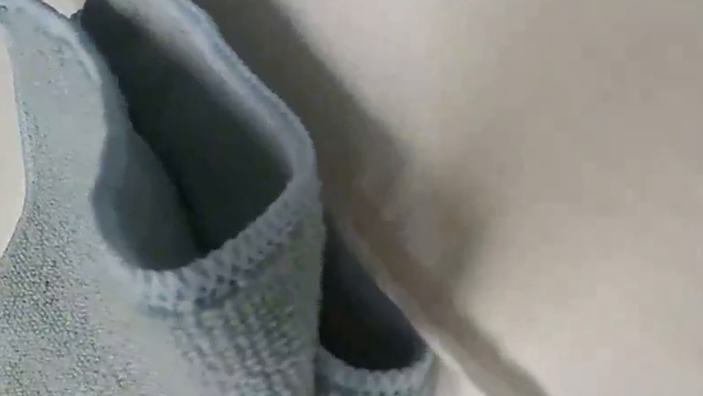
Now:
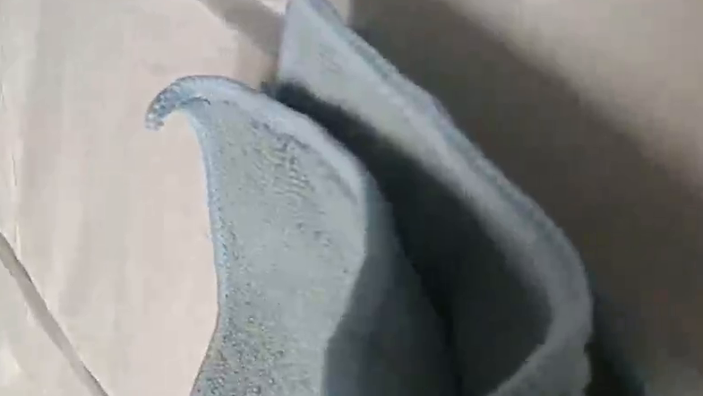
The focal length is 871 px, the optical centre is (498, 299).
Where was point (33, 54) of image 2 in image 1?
out of view
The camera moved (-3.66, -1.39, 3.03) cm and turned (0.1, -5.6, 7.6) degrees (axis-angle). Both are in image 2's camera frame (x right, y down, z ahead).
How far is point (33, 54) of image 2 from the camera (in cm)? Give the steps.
In image 1: out of view, so can't triangulate
Estimated depth ~ 33.3 cm
